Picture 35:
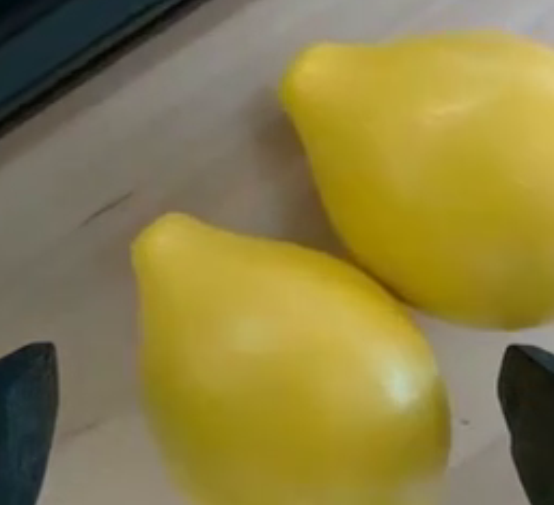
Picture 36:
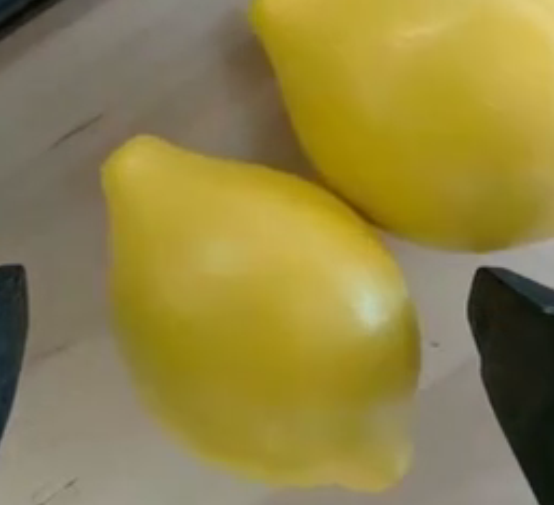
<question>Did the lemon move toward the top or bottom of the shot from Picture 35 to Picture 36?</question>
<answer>Top</answer>
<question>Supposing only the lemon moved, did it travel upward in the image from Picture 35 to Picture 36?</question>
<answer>Yes</answer>
